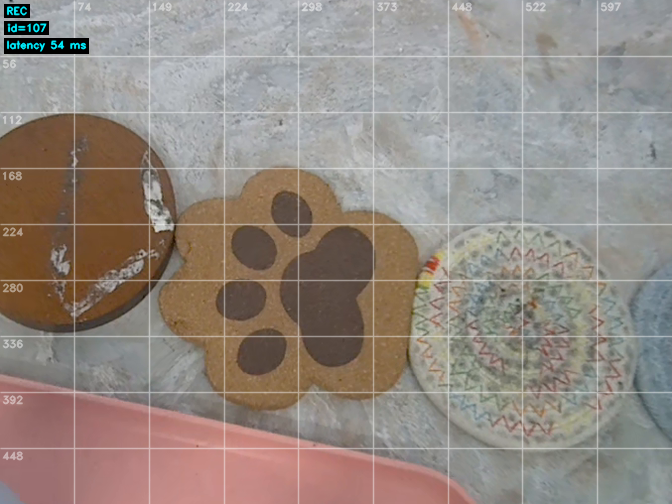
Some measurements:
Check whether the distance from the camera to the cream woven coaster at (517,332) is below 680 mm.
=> yes
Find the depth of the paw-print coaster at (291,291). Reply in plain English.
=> Close to 333 mm.
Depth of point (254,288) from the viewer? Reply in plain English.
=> Point (254,288) sits about 331 mm away.
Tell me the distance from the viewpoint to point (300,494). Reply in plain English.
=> Depth: 292 mm.
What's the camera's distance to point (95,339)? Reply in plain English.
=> Roughly 311 mm.
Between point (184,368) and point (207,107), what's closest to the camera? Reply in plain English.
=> Point (184,368) is closer to the camera.
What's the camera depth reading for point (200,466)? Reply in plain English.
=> Roughly 289 mm.
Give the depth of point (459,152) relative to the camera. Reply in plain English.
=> It's about 386 mm away.
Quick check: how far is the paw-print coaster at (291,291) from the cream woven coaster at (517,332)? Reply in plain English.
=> Around 111 mm, point to point.
